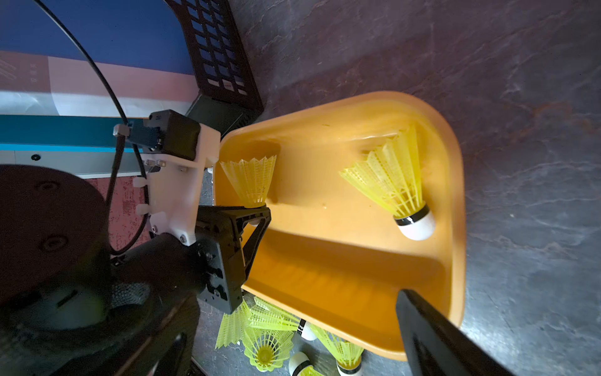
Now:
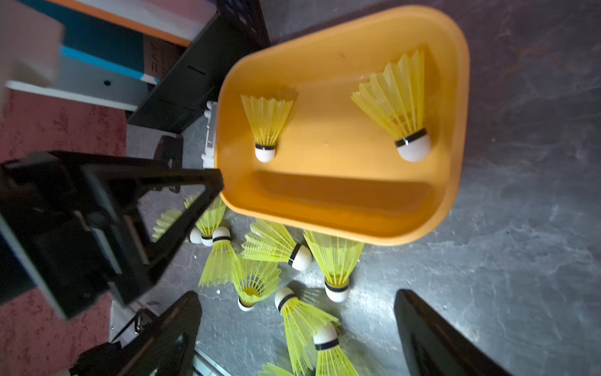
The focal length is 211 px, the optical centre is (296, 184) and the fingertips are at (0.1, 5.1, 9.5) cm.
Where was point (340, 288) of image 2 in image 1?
[351, 370]
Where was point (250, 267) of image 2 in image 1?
[261, 331]
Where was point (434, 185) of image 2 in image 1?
[444, 264]
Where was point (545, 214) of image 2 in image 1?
[589, 313]
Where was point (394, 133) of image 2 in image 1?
[392, 212]
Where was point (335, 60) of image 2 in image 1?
[320, 128]
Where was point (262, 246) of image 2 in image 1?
[269, 318]
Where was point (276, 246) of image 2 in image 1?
[283, 316]
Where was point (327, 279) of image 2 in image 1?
[337, 360]
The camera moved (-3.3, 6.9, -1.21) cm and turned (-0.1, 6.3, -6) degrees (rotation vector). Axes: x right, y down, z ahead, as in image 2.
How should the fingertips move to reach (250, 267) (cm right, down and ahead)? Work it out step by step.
Same point in image 1: (261, 331)
Lens distortion: small
Without the rotation = (261, 331) rotated by (0.1, -6.3, 6) degrees = (221, 329)
Disparity in y = 329 − 267 = 62 px
Pixels from centre = 329 − 184 = 145 px
Depth = (focal length × move down − pixels from centre × move ahead) ÷ disparity = (211 × 6.9 − 145 × (-1.21)) ÷ 62 = (1455.9 − (-175.45)) ÷ 62 = 1631.35 ÷ 62 = 26.3 cm
Right of the camera ≈ -5.8 cm
Down from the camera ≈ 9.6 cm
Offset = (right, down, depth) − fingertips = (-5.8, 9.6, 26.3) − (0.1, 5.1, 9.5) = (-5.9, 4.5, 16.8) cm
Between the fingers? no
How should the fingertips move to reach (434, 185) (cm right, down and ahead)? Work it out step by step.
Same point in image 1: (444, 264)
Lens distortion: small
Without the rotation = (444, 264) rotated by (0.1, -6.3, 6) degrees = (403, 271)
Disparity in y = 271 − 185 = 86 px
Pixels from centre = 271 − 184 = 87 px
Depth = (focal length × move down − pixels from centre × move ahead) ÷ disparity = (211 × 6.9 − 87 × (-1.21)) ÷ 86 = (1455.9 − (-105.27)) ÷ 86 = 1561.17 ÷ 86 = 18.2 cm
Right of the camera = (x − centre x) × depth ÷ focal length = (434 − 296) × 18.2 ÷ 211 = 11.9 cm
Down from the camera = (y − centre y) × depth ÷ focal length = (185 − 184) × 18.2 ÷ 211 = 0.1 cm
Offset = (right, down, depth) − fingertips = (11.9, 0.1, 18.2) − (0.1, 5.1, 9.5) = (11.8, -5.0, 8.7) cm
Between the fingers? no
